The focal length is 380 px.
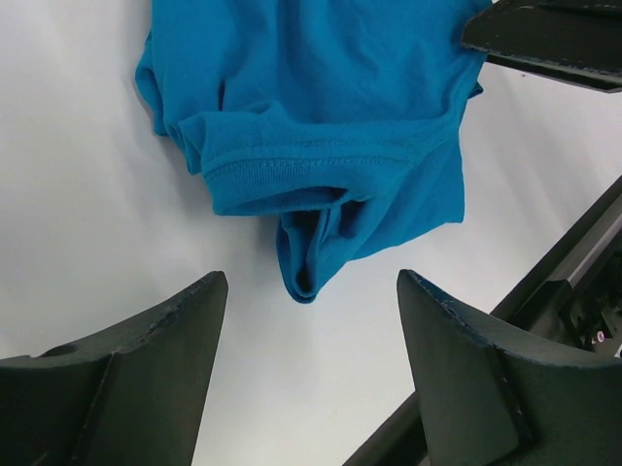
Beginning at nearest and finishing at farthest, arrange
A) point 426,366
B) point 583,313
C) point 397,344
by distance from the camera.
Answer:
point 426,366
point 397,344
point 583,313

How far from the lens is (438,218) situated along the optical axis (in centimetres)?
25.8

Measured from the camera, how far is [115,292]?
17.8cm

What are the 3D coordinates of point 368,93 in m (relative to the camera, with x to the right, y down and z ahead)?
(0.025, -0.065, 0.173)

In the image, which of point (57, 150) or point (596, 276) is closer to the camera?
point (57, 150)

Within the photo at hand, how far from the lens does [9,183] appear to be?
166mm

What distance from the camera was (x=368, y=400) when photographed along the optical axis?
233 mm

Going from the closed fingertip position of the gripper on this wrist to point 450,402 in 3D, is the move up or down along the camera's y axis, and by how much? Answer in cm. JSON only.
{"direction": "down", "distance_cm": 2.4}

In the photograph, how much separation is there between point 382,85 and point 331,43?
31 millimetres

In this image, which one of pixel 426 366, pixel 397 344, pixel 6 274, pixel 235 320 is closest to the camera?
pixel 426 366

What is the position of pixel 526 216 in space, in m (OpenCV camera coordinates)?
(0.187, -0.017, 0.332)

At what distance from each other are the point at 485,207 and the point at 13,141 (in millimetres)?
308

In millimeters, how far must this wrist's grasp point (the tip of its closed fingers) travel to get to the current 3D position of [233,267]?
71

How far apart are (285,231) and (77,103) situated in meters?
0.12

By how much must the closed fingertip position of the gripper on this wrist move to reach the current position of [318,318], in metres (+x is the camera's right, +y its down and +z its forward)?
(0.004, 0.031, 0.076)

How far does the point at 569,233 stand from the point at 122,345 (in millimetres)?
404

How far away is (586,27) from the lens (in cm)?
16.4

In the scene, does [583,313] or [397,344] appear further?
[583,313]

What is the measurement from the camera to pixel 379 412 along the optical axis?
236 mm

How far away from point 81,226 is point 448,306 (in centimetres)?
16.4

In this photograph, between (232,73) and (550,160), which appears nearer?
(232,73)

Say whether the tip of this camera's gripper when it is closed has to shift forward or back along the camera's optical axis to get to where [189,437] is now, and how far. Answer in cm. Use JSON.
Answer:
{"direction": "back", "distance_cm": 4.2}

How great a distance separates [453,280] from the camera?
28.1cm

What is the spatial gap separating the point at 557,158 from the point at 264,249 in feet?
1.04

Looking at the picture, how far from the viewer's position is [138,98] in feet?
0.64

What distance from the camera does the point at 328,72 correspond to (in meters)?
0.17

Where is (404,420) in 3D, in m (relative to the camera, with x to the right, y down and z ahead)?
(0.059, 0.120, 0.245)
